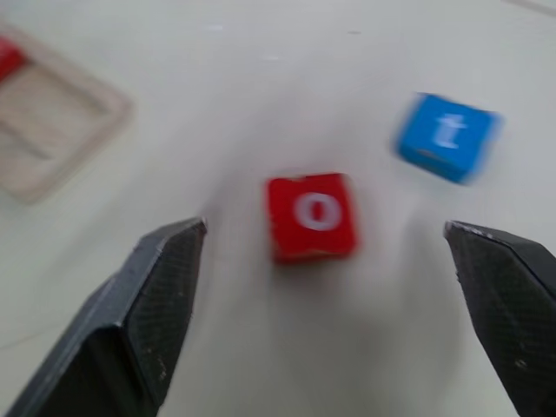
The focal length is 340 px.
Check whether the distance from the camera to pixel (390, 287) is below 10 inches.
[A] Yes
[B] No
A
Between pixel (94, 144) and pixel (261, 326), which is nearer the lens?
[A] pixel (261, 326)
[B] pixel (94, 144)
A
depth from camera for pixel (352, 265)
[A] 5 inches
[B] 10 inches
A
